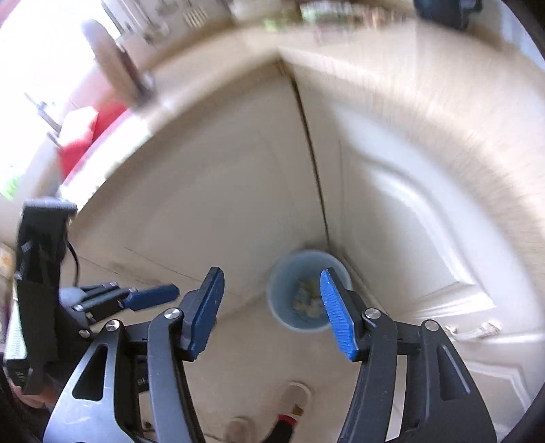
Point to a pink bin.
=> I can't find the pink bin in this picture.
Which is farther from the spot the photo was taken from, the point at (195, 229) or the point at (280, 210)?
=> The point at (280, 210).
I'm trying to figure out if the point at (359, 325) or the point at (294, 357) is closer to the camera. Which?
=> The point at (359, 325).
Where in the image can you see the bin?
=> (308, 290)
